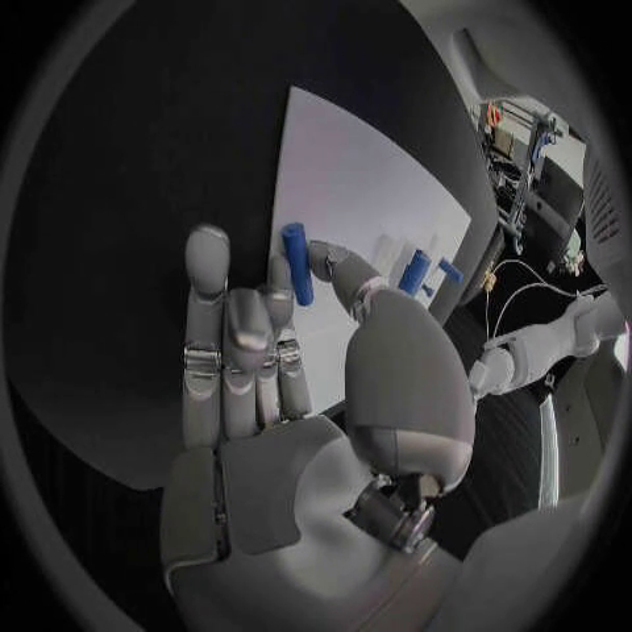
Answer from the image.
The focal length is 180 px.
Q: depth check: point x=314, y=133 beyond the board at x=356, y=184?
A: Nope
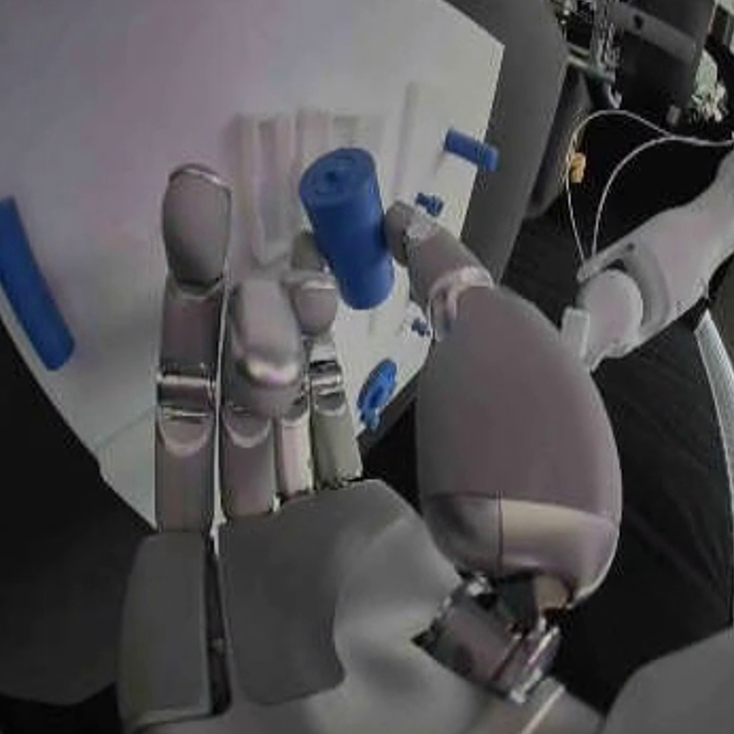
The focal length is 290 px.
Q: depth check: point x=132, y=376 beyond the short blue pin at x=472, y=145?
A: Nope
